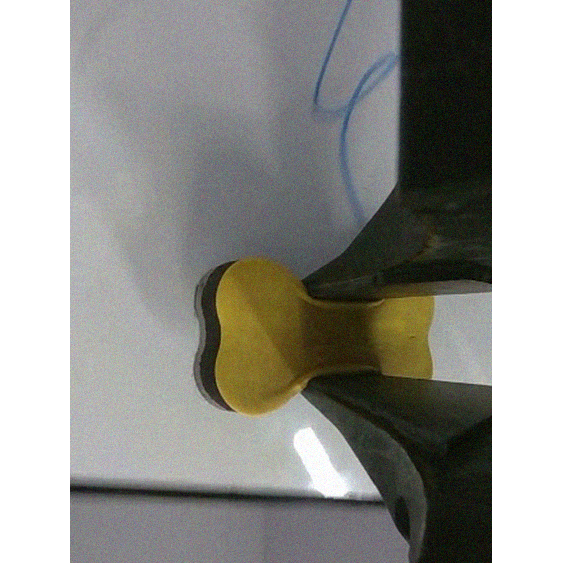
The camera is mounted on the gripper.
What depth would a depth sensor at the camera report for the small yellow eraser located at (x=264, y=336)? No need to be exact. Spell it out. Thirteen centimetres
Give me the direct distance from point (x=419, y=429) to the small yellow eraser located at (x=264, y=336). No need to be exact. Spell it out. Six centimetres
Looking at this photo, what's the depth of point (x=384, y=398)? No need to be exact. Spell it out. Ten centimetres
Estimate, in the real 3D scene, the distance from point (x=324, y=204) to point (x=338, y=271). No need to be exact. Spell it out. Six centimetres
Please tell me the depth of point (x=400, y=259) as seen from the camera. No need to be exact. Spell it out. Eight centimetres
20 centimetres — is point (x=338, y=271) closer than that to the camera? Yes
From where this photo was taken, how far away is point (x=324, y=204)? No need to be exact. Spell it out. Seventeen centimetres
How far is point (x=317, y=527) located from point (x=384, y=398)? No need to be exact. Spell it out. Sixty-seven centimetres
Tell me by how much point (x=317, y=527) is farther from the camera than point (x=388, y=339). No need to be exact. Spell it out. Fifty-four centimetres
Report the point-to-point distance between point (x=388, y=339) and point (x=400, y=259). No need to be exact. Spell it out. Seven centimetres
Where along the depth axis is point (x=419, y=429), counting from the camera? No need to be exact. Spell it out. Seven centimetres
